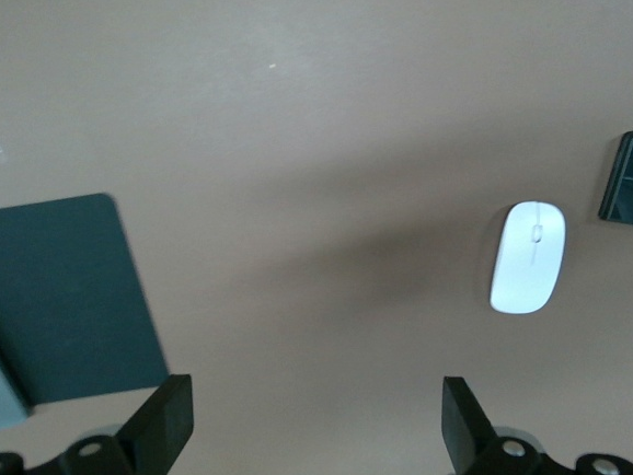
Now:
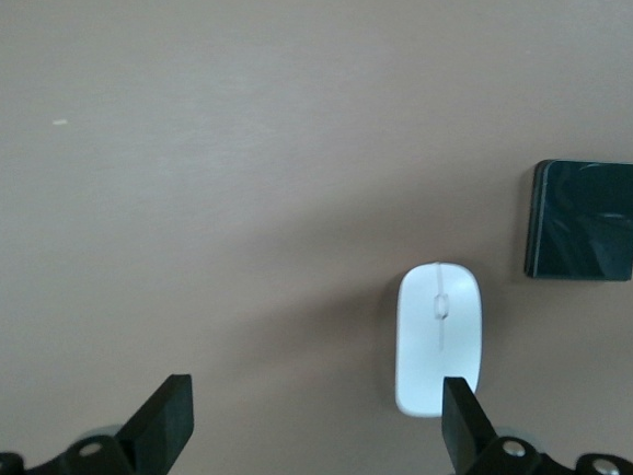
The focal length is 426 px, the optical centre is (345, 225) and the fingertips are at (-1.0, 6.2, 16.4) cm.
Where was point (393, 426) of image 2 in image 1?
[483, 318]
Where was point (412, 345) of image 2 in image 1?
[511, 259]
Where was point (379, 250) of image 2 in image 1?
[482, 186]
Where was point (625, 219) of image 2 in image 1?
out of view
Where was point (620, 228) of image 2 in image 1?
out of view
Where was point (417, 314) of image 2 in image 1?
[518, 237]
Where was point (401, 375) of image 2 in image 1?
[497, 280]
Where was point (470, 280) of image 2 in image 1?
[560, 217]
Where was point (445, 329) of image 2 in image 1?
[537, 250]
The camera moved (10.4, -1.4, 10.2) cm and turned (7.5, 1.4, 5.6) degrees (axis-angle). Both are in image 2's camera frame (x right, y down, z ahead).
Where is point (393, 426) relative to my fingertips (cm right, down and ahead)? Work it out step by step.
In image 1: (483, 318)
Lens distortion: small
With the camera's turn undone = (483, 318) rotated by (-7.5, -1.4, -5.6) degrees = (488, 363)
Shift in x = 488 − 393 = 95 px
Pixels from centre = 488 − 345 = 143 px
Depth = (focal length × move right − pixels from centre × move ahead) / shift = (426 × 10.4 − 143 × 10.2) / 95 = (4430.4 − 1458.6) / 95 = 2971.8 / 95 = 31.3 cm
Right of the camera ≈ 3.6 cm
Down from the camera ≈ 14.9 cm
Offset = (right, down, depth) − fingertips = (3.6, 14.9, 31.3) − (-1.0, 6.2, 16.4) = (4.6, 8.7, 14.9) cm
Is that point where the fingertips would close? no
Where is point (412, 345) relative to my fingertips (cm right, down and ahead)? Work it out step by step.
In image 1: (511, 259)
Lens distortion: small
With the camera's turn undone = (511, 259) rotated by (-7.5, -1.4, -5.6) degrees = (507, 299)
Shift in x = 507 − 412 = 95 px
Pixels from centre = 507 − 345 = 162 px
Depth = (focal length × move right − pixels from centre × move ahead) / shift = (426 × 10.4 − 162 × 10.2) / 95 = (4430.4 − 1652.4) / 95 = 2778 / 95 = 29.2 cm
Right of the camera = (x − centre x) × depth / focal length = (412 − 345) × 29.2 / 426 = 4.6 cm
Down from the camera = (y − centre y) × depth / focal length = (345 − 225) × 29.2 / 426 = 8.2 cm
Offset = (right, down, depth) − fingertips = (4.6, 8.2, 29.2) − (-1.0, 6.2, 16.4) = (5.6, 2.0, 12.8) cm
Is that point where the fingertips would close? no
